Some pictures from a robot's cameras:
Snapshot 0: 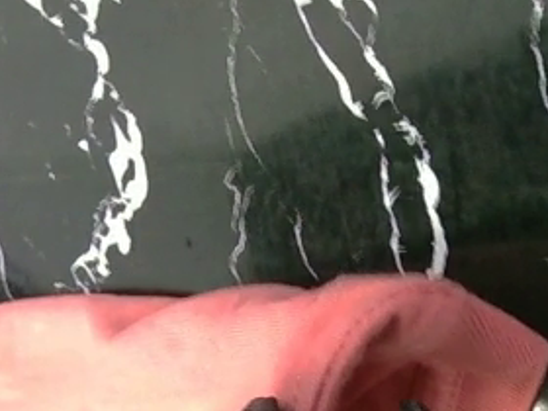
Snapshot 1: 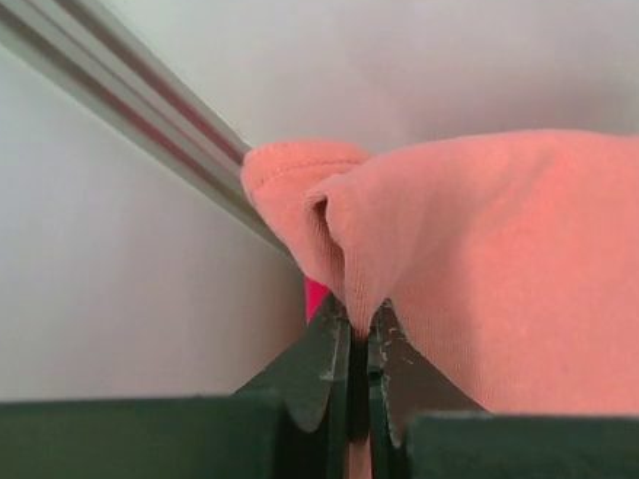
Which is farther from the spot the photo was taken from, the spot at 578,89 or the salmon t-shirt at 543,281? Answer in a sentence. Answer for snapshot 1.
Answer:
Measured from the camera, the farther of the spot at 578,89 and the salmon t-shirt at 543,281 is the spot at 578,89.
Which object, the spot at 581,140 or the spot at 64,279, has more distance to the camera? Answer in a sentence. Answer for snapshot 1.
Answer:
Between the spot at 581,140 and the spot at 64,279, the one lying at greater depth is the spot at 64,279.
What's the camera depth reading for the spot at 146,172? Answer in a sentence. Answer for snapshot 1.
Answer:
From the look of it, the spot at 146,172 is 30.9 centimetres from the camera.
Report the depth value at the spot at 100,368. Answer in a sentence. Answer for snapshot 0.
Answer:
The camera depth at the spot at 100,368 is 23.2 centimetres.
